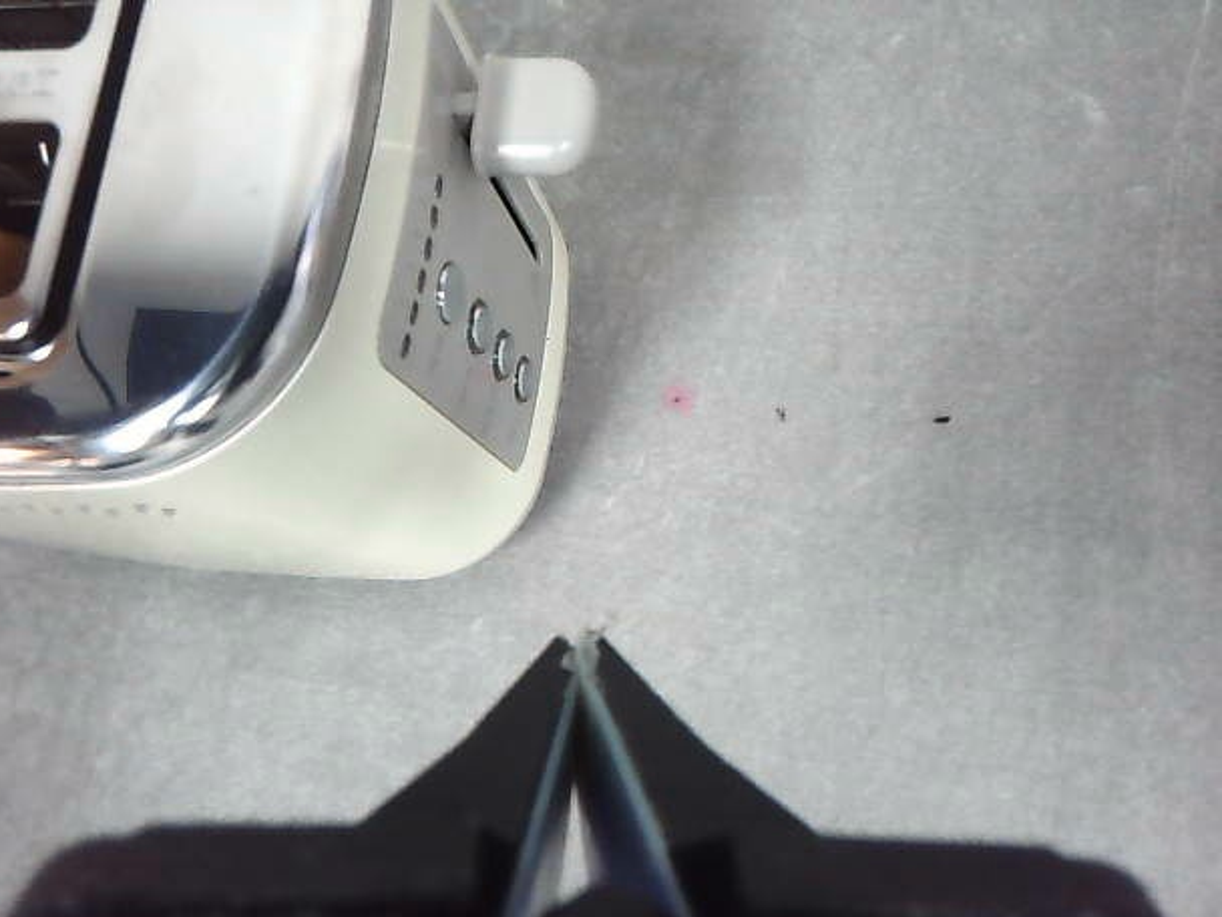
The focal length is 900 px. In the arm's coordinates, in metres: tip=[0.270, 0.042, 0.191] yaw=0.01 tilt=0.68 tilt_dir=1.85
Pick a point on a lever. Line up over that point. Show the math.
Lever: at (535, 113)
Where the gripper would land: (700, 702)
Gap right in the picture ≈ -0.024 m
Gap up in the picture ≈ 0.128 m
Picture right, in the arm's axes = (cos(yaw), sin(yaw)) = (cos(0.01), sin(0.01)) = (1.000, 0.010)
Picture up, in the arm's axes = (-sin(yaw), cos(yaw)) = (-0.010, 1.000)
Move = gap right · picture right + gap up · picture up = -0.024 · (1.000, 0.010) + 0.128 · (-0.010, 1.000) = (-0.025, 0.128) m
Target = tip + move = (0.270, 0.042) + (-0.025, 0.128) = (0.245, 0.170) m
Length of the move = √((-0.025)² + 0.128²) = 0.130 m
Lined up to begin with (within 0.02 m)? 0.130 ≥ 0.02, so no
